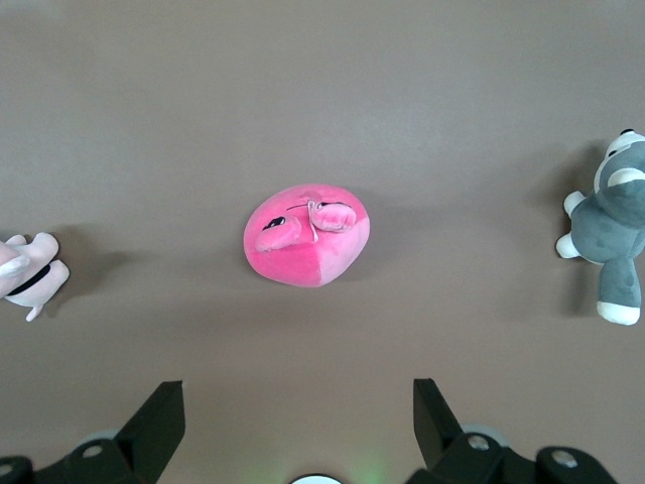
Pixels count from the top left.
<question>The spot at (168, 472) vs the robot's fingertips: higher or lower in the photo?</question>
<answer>lower</answer>
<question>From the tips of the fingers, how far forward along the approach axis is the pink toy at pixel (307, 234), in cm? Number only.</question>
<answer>41.4</answer>
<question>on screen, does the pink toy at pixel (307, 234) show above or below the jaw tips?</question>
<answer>above</answer>
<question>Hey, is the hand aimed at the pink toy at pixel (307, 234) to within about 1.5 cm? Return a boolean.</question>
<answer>false</answer>
